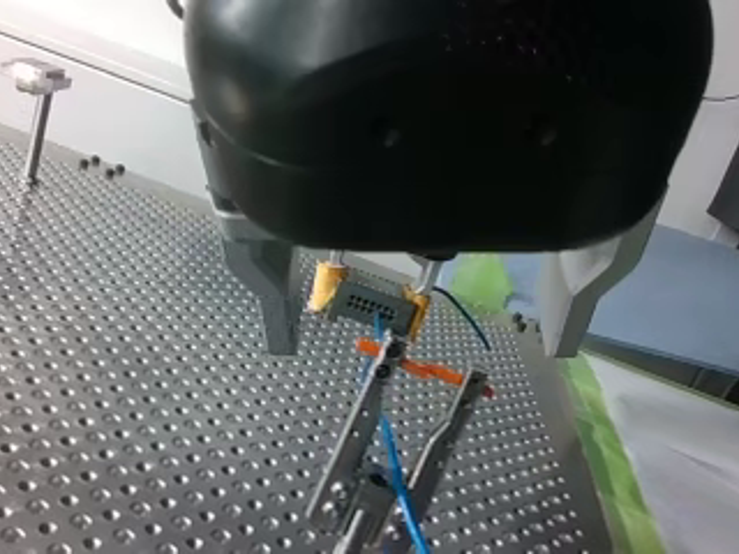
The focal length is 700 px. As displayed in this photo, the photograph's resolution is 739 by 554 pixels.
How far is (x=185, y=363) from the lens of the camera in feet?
1.53

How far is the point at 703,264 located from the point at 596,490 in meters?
0.79

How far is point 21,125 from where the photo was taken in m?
1.30

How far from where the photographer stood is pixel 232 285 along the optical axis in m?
0.62

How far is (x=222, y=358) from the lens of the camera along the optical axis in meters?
0.49

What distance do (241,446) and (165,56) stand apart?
3.308 ft

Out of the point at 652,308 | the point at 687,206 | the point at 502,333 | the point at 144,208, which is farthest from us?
the point at 687,206

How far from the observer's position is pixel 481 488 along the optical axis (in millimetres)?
454

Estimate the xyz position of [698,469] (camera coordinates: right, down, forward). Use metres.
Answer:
(0.296, 0.174, 0.627)

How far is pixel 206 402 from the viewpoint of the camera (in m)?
0.43

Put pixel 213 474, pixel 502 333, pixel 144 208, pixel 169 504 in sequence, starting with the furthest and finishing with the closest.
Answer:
pixel 502 333
pixel 144 208
pixel 213 474
pixel 169 504

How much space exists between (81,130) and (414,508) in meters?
1.24

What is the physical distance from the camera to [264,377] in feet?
1.60

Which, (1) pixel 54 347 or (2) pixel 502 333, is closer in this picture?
(1) pixel 54 347

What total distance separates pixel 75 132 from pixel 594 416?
1.04m

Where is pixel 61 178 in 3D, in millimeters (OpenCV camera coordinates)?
(-312, -99, 719)

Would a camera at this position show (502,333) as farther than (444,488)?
Yes

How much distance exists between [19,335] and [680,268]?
3.275 ft

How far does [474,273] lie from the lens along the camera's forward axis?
2.890 feet

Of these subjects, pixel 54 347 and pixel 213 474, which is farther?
pixel 54 347

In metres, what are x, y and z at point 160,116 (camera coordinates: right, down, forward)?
(-0.369, -0.283, 1.254)

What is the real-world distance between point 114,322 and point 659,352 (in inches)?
25.89

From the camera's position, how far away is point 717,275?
1.15m
